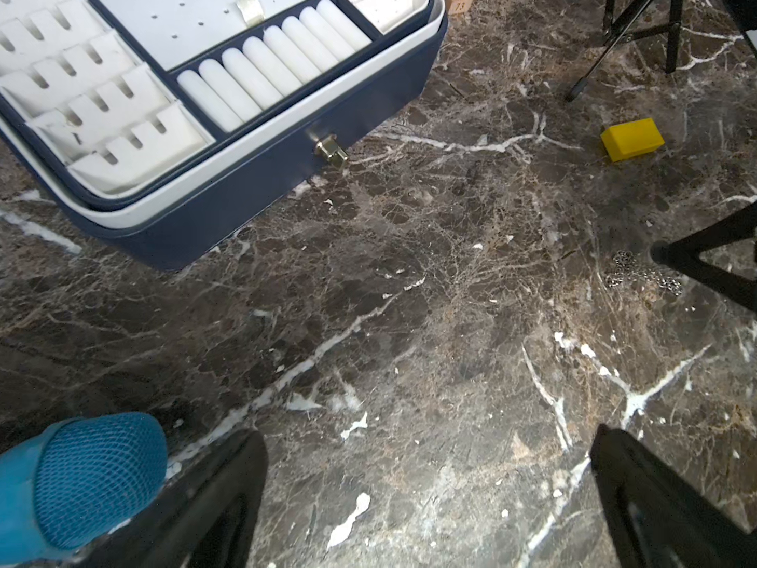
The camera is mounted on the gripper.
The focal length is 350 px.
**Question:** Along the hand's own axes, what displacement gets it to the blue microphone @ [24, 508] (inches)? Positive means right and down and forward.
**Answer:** (-5.9, +2.0, +0.5)

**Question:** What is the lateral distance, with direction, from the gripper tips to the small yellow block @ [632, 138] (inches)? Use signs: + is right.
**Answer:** +7.7

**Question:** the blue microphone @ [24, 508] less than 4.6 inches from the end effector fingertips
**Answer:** No

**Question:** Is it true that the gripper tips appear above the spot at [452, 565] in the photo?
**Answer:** Yes

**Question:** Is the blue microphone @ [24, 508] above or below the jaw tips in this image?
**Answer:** Below

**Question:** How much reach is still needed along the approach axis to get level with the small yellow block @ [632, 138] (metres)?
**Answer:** 0.280

